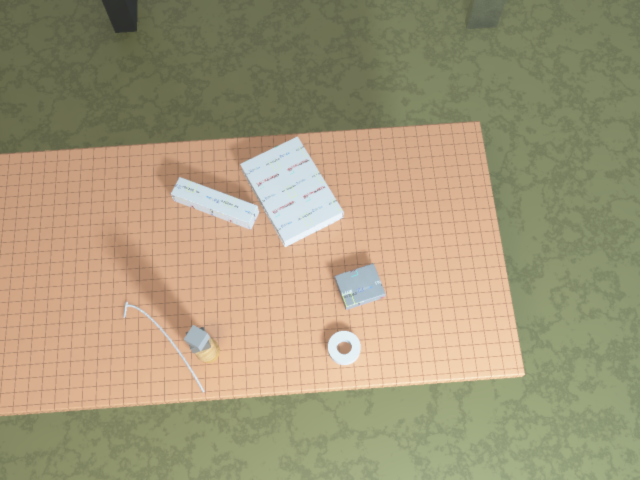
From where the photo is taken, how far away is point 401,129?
173.9 centimetres

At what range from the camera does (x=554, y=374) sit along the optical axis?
2.39 metres

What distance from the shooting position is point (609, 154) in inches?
105.76

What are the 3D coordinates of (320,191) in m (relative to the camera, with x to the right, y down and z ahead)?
(0.001, -0.109, 1.643)

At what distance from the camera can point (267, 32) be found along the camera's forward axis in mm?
2901

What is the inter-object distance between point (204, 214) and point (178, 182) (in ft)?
0.30

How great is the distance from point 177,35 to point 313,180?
1519 mm

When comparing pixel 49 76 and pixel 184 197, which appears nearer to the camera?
pixel 184 197

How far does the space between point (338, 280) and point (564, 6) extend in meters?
1.95

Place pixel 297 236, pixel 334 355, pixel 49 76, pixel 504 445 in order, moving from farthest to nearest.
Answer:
1. pixel 49 76
2. pixel 504 445
3. pixel 297 236
4. pixel 334 355

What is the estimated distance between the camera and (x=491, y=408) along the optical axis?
2.35 meters

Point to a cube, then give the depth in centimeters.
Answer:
[196, 338], 138.5 centimeters

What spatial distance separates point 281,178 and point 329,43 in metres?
1.38

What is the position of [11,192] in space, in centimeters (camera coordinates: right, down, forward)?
(-70.8, -10.9, 168.6)

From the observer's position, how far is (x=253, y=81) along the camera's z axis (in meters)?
2.82

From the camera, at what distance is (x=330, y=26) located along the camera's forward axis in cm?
290.9

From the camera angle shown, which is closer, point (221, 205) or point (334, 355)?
point (334, 355)

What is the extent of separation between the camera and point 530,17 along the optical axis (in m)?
2.92
